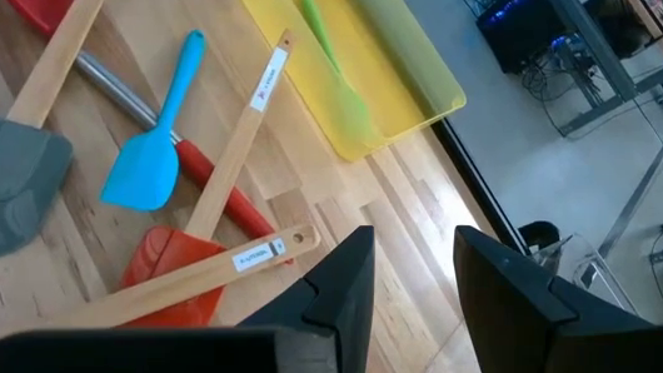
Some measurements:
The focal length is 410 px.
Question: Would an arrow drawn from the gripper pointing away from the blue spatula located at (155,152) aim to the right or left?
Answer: right

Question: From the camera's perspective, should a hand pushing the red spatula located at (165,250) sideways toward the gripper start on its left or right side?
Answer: left

